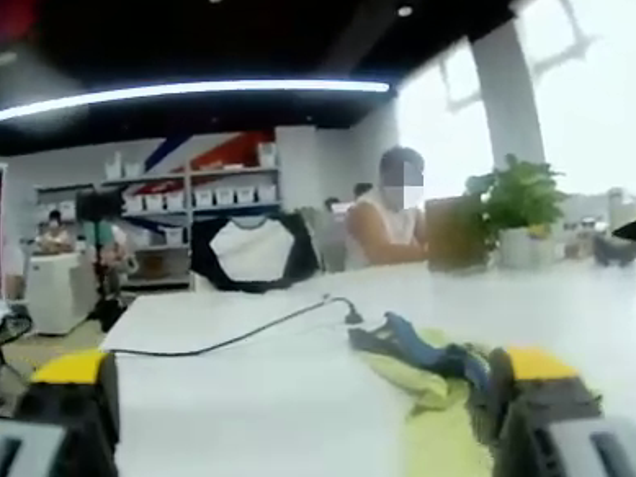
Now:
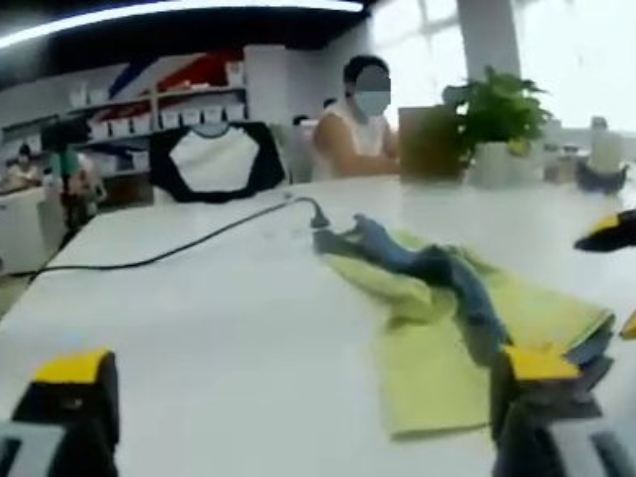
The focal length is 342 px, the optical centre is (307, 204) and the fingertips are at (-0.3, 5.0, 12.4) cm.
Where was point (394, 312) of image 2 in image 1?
[415, 403]
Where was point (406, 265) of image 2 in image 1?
[427, 363]
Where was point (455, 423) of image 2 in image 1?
out of view
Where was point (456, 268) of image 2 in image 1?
[469, 366]
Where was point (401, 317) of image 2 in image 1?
[421, 407]
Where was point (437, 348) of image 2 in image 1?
[449, 430]
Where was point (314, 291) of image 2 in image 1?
[347, 384]
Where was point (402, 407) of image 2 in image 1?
[416, 473]
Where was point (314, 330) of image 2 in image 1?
[349, 419]
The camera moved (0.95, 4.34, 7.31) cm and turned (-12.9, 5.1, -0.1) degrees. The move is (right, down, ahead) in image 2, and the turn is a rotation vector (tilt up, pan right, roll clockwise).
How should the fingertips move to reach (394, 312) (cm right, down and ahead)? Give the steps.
Same point in image 1: (415, 403)
Lens distortion: too large to triangulate
Depth by eye ≈ 29.3 cm
Right of the camera ≈ 8.0 cm
Down from the camera ≈ 9.9 cm
From the fingertips = (right, down, depth) - fingertips = (8.0, 9.9, 29.3) - (-0.3, 5.0, 12.4) = (8.3, 4.9, 16.9) cm
Between the fingers? no
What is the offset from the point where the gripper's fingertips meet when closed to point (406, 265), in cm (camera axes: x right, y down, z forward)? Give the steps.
Same point in image 1: (427, 363)
Lens distortion: too large to triangulate
Depth by eye ≈ 36.4 cm
Right of the camera ≈ 11.0 cm
Down from the camera ≈ 6.8 cm
From the fingertips = (right, down, depth) - fingertips = (11.0, 6.8, 36.4) - (-0.3, 5.0, 12.4) = (11.3, 1.8, 24.0) cm
Between the fingers? no
